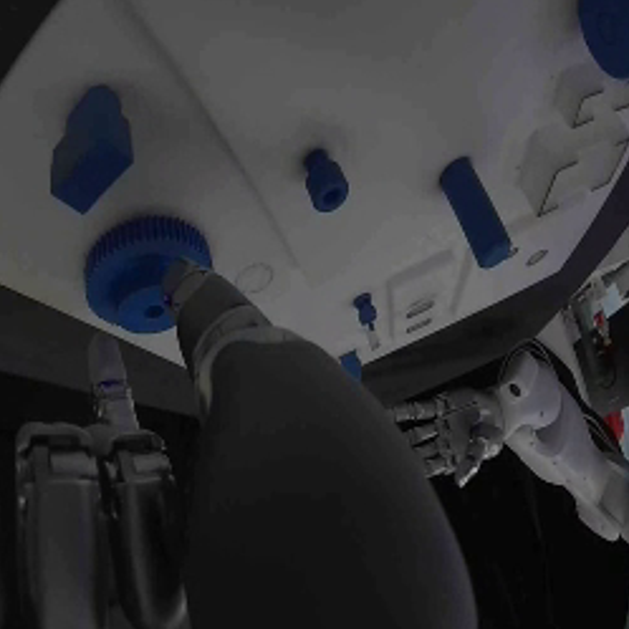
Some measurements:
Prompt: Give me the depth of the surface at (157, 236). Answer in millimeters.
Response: 123mm

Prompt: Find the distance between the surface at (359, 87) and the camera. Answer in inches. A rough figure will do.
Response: 4in

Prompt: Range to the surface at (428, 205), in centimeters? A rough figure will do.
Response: 17cm

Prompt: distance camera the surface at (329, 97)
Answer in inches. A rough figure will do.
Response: 4in

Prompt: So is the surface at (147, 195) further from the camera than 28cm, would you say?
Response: nope

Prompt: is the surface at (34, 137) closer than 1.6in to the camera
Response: nope

